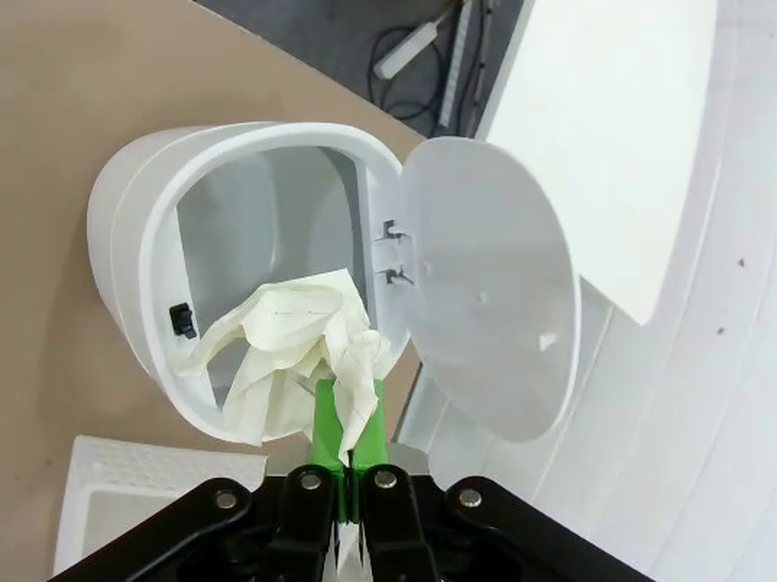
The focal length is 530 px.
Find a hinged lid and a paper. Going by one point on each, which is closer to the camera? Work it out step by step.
Hinged lid: pixel (492, 300), depth ~ 18.3 cm
Paper: pixel (306, 326), depth ~ 13.2 cm
Depths: 13.2 < 18.3
Closer: paper
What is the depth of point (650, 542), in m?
1.002
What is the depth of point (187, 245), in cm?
31.5
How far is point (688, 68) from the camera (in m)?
0.785
